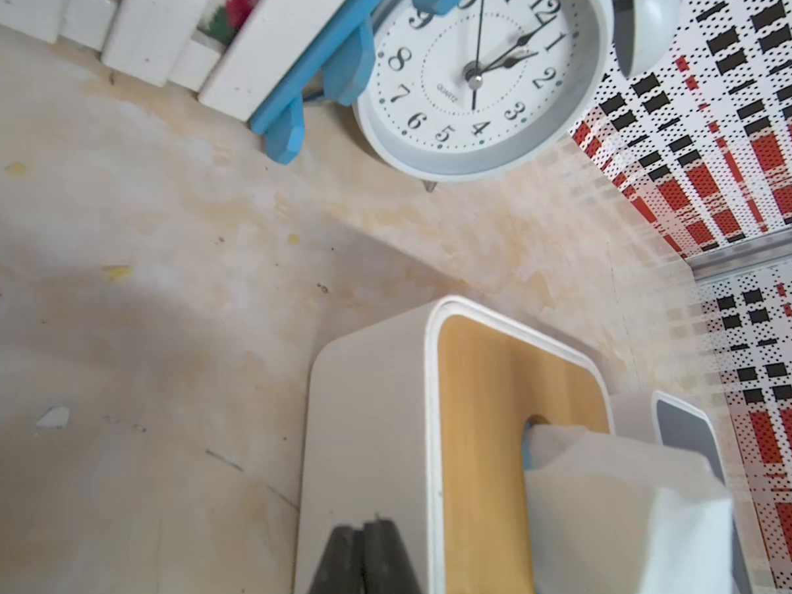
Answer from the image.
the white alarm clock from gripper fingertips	17.6 centimeters
